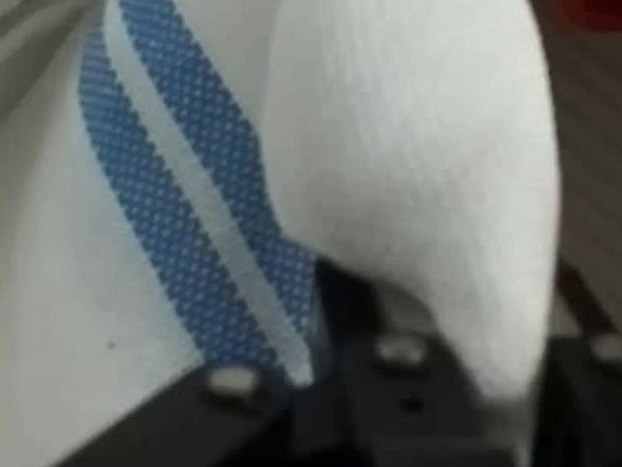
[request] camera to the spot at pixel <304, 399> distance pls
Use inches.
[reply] 5.0 in
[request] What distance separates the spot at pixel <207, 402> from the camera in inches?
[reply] 4.6 in
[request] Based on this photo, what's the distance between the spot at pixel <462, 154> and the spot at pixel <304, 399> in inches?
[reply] 1.5 in
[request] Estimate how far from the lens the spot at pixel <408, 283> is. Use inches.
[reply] 5.8 in
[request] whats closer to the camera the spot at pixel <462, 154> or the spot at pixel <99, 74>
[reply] The spot at pixel <462, 154>
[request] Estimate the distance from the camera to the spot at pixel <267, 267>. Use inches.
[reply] 6.8 in
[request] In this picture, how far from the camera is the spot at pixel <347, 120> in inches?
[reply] 5.8 in
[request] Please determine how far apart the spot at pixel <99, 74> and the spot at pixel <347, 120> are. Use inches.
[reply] 2.3 in
